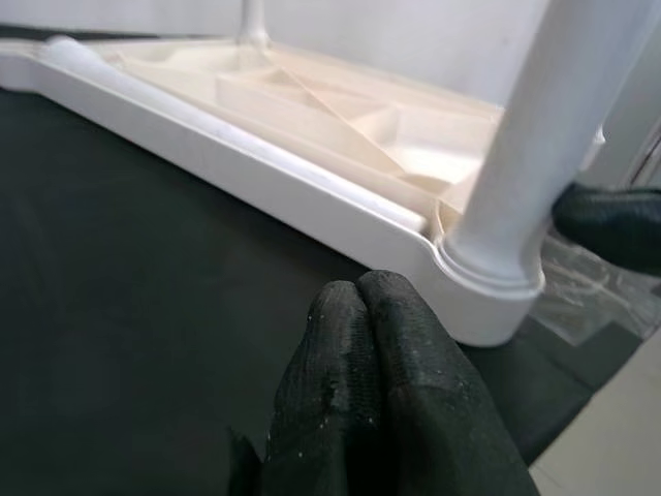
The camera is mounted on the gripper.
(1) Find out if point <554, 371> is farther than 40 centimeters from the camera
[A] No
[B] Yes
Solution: A
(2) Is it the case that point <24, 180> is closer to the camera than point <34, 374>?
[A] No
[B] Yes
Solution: A
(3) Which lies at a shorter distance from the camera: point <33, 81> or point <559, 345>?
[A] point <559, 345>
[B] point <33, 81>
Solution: A
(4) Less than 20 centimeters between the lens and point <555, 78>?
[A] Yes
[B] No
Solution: A
